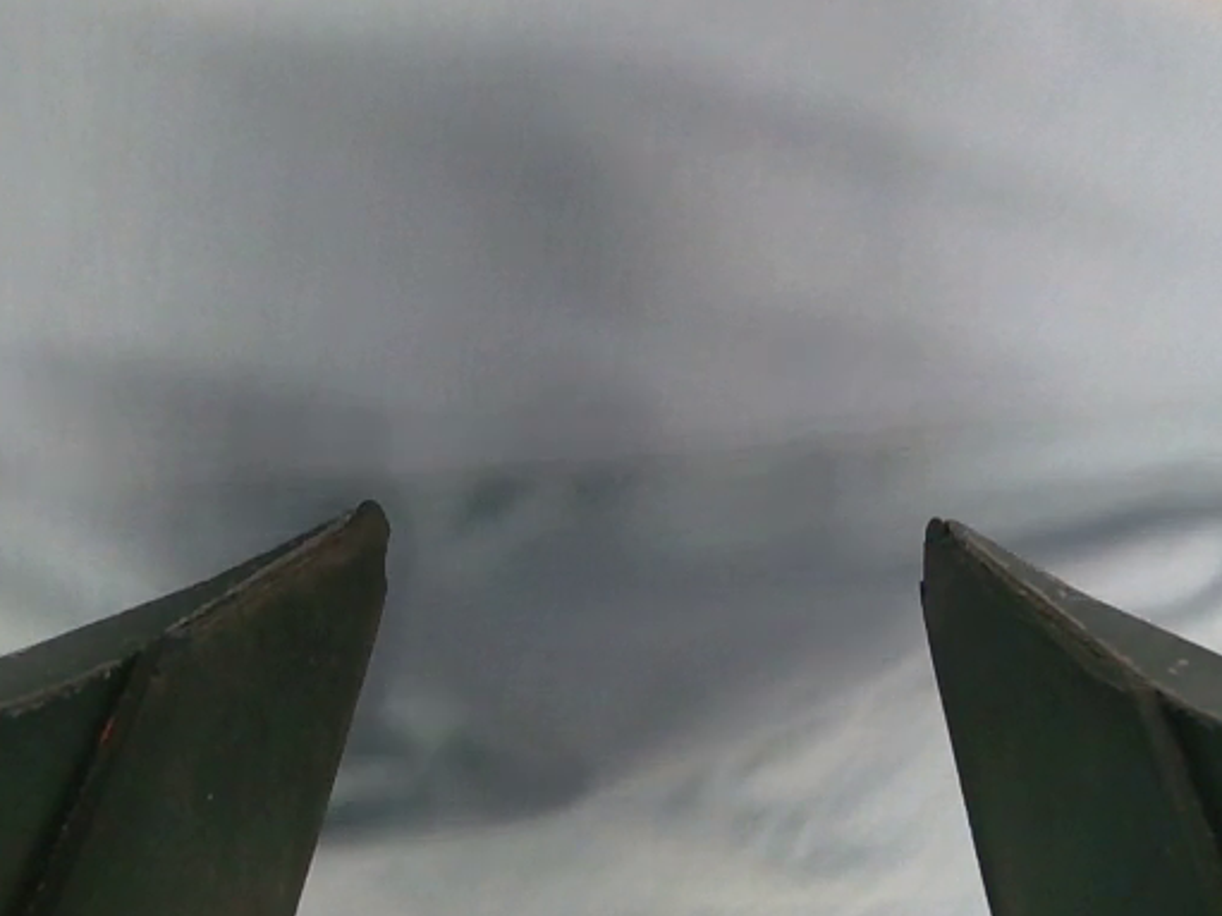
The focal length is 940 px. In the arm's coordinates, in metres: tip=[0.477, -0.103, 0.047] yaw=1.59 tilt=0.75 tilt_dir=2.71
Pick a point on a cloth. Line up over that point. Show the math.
Cloth: pixel (673, 233)
Going straight down, the gripper lands at: (593, 481)
Error right in the picture ≈ 0.015 m
Error up in the picture ≈ 0.047 m
Picture right, in the arm's axes = (cos(yaw), sin(yaw)) = (cos(1.59), sin(1.59)) = (-0.019, 1.000)
Picture up, in the arm's axes = (-sin(yaw), cos(yaw)) = (-1.000, -0.019)
Move = error right × picture right + error up × picture up = 0.015 × (-0.019, 1.000) + 0.047 × (-1.000, -0.019) = (-0.047, 0.014) m
New position = tip + move = (0.477, -0.103) + (-0.047, 0.014) = (0.430, -0.089) m
Length of the move = √((-0.047)² + 0.014²) = 0.049 m
Lined up before the move (within 0.02 m)? 0.049 ≥ 0.02, so no
